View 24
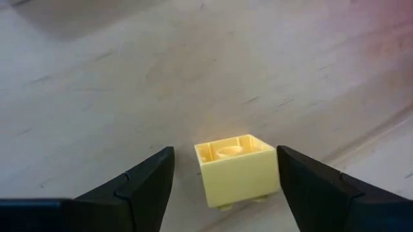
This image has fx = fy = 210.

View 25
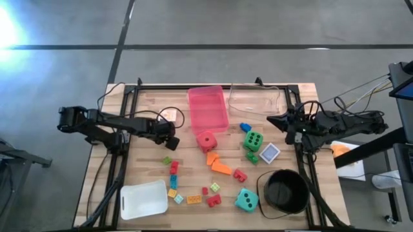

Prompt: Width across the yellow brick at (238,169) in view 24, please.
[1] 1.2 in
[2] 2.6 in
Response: [1] 1.2 in

